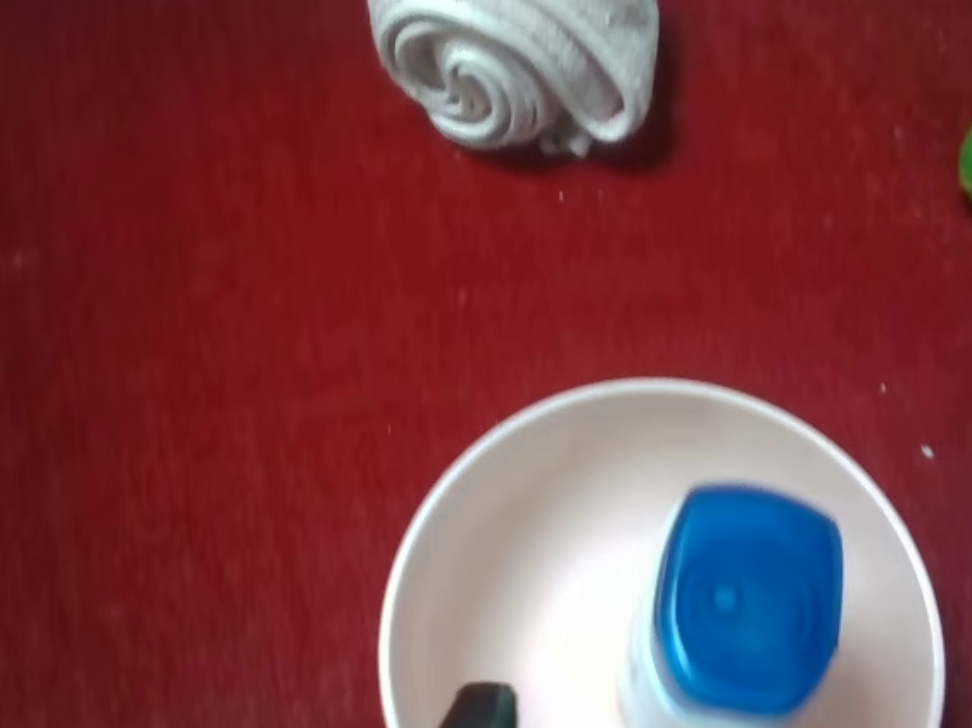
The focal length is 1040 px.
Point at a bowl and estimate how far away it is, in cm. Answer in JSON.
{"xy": [523, 570], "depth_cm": 32.4}
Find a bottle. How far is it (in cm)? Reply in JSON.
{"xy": [734, 633], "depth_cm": 17.7}
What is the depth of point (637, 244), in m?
0.37
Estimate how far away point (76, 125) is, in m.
0.38
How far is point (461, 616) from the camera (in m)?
0.30
